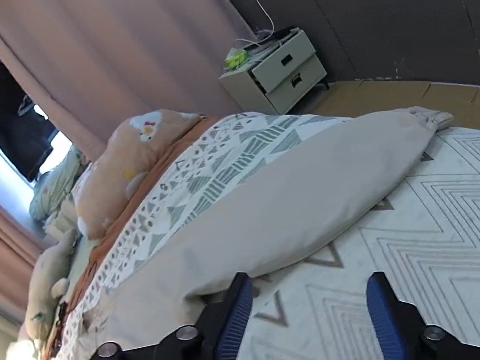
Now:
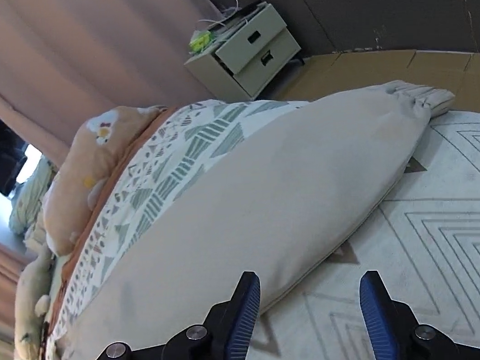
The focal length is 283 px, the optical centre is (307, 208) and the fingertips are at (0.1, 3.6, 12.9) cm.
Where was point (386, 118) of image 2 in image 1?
[410, 129]
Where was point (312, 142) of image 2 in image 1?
[359, 143]
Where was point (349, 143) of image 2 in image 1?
[385, 143]
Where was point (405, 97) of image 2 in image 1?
[421, 116]
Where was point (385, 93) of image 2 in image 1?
[409, 113]
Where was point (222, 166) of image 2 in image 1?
[282, 160]
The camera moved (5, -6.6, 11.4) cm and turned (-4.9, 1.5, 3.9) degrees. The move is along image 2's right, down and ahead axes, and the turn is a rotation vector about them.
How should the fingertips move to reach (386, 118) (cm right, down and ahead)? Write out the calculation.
In image 1: (410, 129)
Lens distortion: too large to triangulate
Estimated depth ≈ 21.3 cm
Right of the camera ≈ 6.3 cm
Down from the camera ≈ -7.2 cm
From the fingertips = (right, down, depth) - fingertips = (6.3, -7.2, 21.3) - (0.1, 3.6, 12.9) = (6.2, -10.8, 8.4) cm
Between the fingers? no
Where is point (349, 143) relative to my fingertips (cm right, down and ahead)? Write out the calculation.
In image 1: (385, 143)
Lens distortion: too large to triangulate
Estimated depth ≈ 22.3 cm
Right of the camera = (x - centre x) × depth / focal length = (349 - 307) × 22.3 / 283 = 3.3 cm
Down from the camera = (y - centre y) × depth / focal length = (143 - 208) × 22.3 / 283 = -5.1 cm
From the fingertips = (right, down, depth) - fingertips = (3.3, -5.1, 22.3) - (0.1, 3.6, 12.9) = (3.2, -8.7, 9.4) cm
Between the fingers? no
